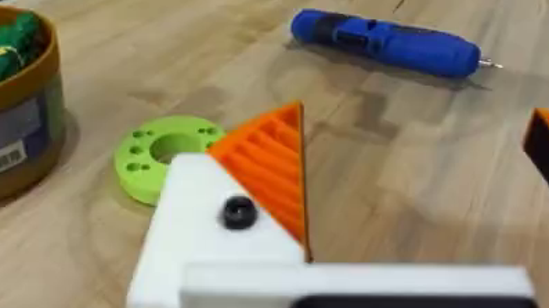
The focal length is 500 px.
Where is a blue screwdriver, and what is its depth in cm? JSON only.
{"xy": [429, 51], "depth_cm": 51.4}
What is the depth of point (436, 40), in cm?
51.7
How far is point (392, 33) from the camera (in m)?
0.53
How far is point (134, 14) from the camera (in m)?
0.62
